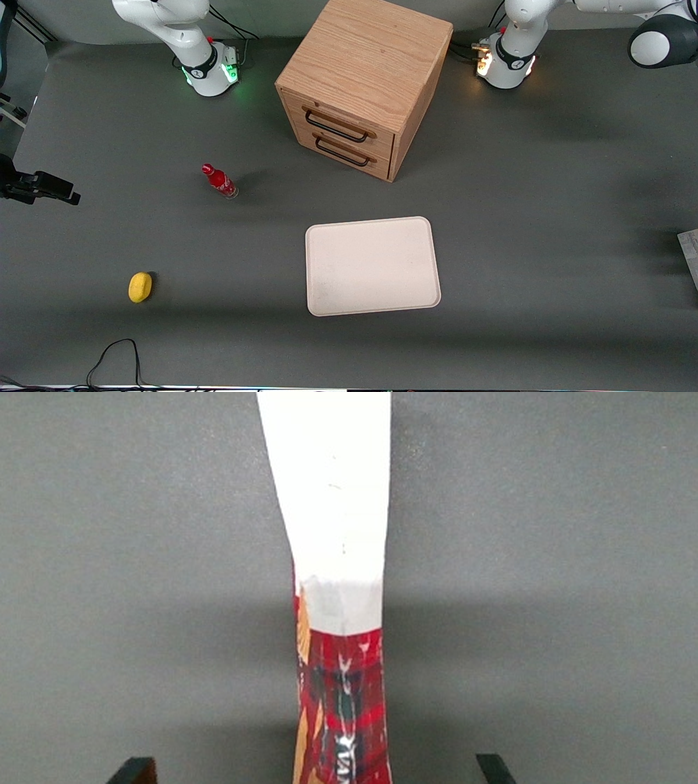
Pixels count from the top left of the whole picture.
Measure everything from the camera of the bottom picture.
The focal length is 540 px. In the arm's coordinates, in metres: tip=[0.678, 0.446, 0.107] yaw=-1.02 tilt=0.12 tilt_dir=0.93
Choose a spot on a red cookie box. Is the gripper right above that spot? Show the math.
Red cookie box: pixel (336, 664)
Spot straight below the gripper: (310, 761)
Offset right in the image ~ 0.009 m
Offset up in the image ~ 0.032 m
Image right, in the arm's axes = (cos(yaw), sin(yaw)) = (cos(-1.02), sin(-1.02)) = (0.523, -0.852)
Image up, in the arm's axes = (-sin(yaw), cos(yaw)) = (0.852, 0.523)
Move = offset right * image right + offset up * image up = 0.009 * (0.523, -0.852) + 0.032 * (0.852, 0.523) = (0.032, 0.009) m
New position = tip + move = (0.678, 0.446) + (0.032, 0.009) = (0.710, 0.455) m
Length of the move = sqrt(0.032**2 + 0.009**2) = 0.033 m
Lined up (within 0.02 m)? 0.033 >= 0.02, so no
